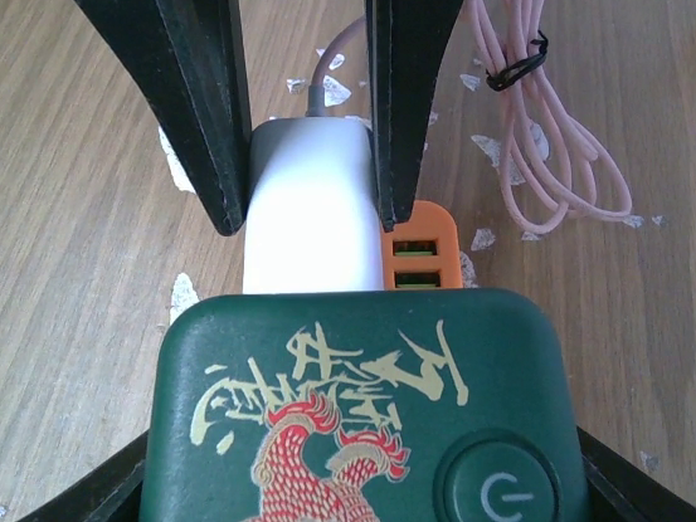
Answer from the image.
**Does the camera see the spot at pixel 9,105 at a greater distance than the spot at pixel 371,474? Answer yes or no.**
Yes

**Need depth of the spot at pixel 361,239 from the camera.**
Roughly 9.1 centimetres

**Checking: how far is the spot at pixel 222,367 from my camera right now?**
Roughly 6.4 centimetres

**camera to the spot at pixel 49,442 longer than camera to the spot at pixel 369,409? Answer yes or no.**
Yes

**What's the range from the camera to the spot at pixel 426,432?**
Roughly 6.1 centimetres

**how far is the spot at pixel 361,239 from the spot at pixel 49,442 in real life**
Roughly 11.9 centimetres

